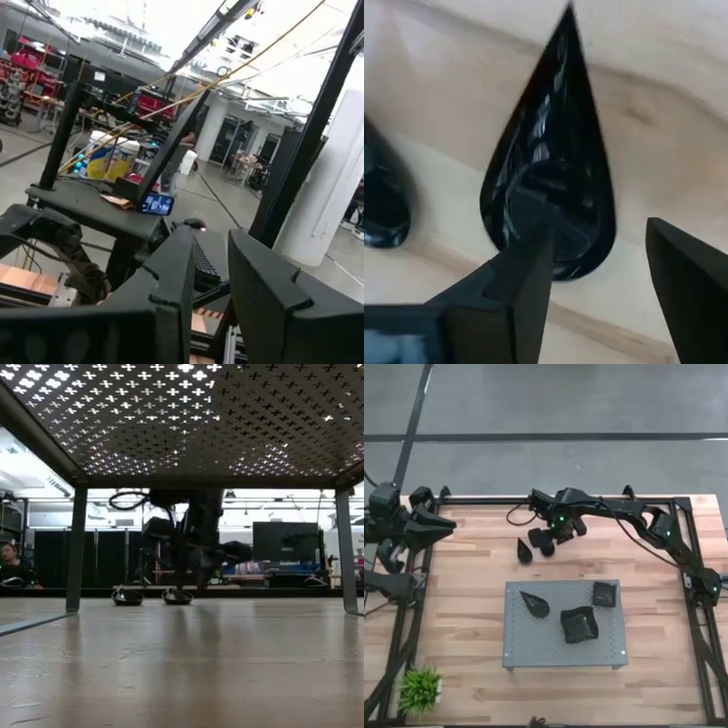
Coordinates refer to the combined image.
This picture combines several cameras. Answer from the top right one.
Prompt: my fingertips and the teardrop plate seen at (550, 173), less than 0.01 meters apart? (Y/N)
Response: N

